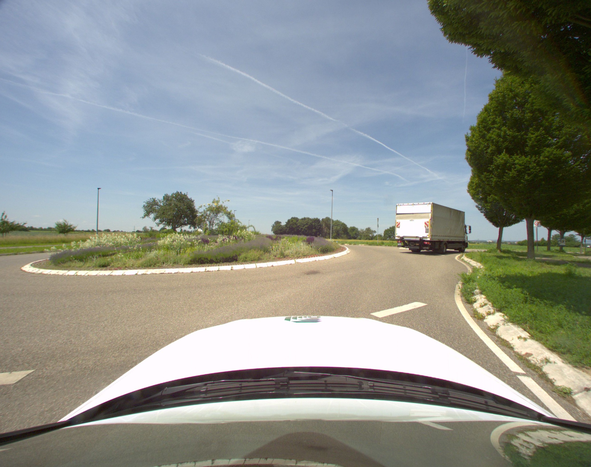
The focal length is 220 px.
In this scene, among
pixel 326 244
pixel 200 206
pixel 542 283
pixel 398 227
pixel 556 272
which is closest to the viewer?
pixel 542 283

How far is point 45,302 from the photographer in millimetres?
5057

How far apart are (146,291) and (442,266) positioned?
1137 centimetres

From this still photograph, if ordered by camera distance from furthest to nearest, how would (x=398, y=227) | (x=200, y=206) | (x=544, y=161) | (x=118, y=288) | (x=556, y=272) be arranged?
(x=200, y=206)
(x=398, y=227)
(x=544, y=161)
(x=556, y=272)
(x=118, y=288)

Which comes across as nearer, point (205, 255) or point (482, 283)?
point (482, 283)

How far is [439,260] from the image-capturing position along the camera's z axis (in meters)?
12.4

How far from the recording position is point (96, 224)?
1300 inches

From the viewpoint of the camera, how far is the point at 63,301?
5.16 metres

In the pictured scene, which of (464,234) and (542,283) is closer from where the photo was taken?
(542,283)

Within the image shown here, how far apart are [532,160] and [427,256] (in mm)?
6902

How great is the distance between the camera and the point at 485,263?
32.0 ft

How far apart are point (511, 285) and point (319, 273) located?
524 centimetres

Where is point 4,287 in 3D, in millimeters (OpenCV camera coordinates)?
(-8974, 1661, 6726)

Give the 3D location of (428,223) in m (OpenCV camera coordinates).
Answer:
(8.68, -0.59, 14.93)

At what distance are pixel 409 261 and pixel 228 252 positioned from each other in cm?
924

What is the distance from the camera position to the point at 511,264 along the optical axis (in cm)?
899

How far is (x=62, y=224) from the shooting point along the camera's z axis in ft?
116

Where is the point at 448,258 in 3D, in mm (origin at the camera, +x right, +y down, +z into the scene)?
(8871, 1557, 13198)

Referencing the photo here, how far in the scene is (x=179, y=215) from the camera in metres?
57.1

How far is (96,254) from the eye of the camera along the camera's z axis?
10870 millimetres

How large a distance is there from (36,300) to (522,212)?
57.0 ft

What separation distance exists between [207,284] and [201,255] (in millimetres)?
3685

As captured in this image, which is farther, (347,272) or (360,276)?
(347,272)
